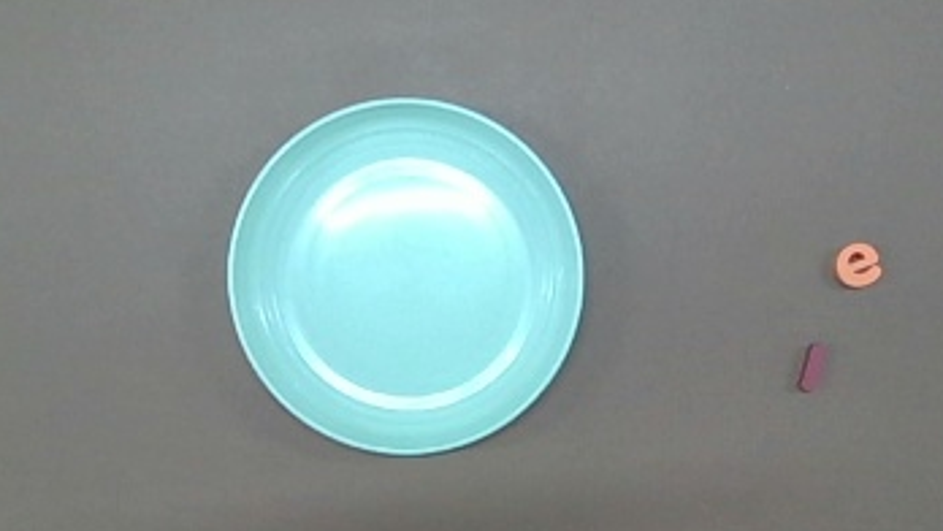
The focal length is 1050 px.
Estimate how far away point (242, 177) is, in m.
0.602
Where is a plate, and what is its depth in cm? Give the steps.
Pixel: (405, 250)
Edge pixels: (280, 150), (533, 403)
Size in the image = sqrt((533 - 280)**2 + (403 - 150)**2) = 358 px
True size ~ 19.9 cm
Depth = focal length * true size / size in the image = 1050 * 19.9 / 358 = 58.4 cm
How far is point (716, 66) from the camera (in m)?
0.600
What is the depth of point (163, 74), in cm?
59.5
